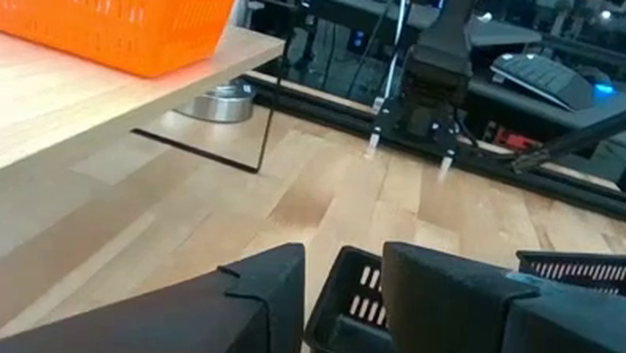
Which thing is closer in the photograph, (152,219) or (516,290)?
(516,290)

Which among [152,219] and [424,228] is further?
[424,228]

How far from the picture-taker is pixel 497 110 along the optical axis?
112.4 cm

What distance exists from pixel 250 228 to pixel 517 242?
13.42 inches

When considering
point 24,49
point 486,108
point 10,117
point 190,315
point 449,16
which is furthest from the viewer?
point 486,108

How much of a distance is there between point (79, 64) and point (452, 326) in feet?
0.981

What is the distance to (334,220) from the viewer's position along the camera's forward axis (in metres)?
0.555

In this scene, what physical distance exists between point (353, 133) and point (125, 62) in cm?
59.2

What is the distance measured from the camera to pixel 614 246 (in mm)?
709

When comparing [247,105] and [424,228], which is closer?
[424,228]

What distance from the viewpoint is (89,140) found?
233mm

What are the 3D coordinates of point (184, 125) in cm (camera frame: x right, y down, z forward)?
(-18.1, -7.1, 71.3)

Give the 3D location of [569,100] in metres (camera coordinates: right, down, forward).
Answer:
(0.587, -0.174, 1.189)

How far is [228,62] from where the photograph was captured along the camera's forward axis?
402 millimetres

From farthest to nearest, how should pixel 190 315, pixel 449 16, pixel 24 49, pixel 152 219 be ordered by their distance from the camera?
pixel 449 16
pixel 152 219
pixel 24 49
pixel 190 315

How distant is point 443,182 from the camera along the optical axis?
77.0 cm

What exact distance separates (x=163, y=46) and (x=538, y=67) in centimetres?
115.3

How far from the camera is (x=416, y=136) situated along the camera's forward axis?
2.526ft

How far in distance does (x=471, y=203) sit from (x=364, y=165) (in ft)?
0.522

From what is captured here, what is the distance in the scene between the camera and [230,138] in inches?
28.02

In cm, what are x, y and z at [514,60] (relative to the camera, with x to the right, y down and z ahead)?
(47.6, -27.3, 122.9)

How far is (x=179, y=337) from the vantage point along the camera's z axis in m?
0.048

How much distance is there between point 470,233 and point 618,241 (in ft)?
0.892
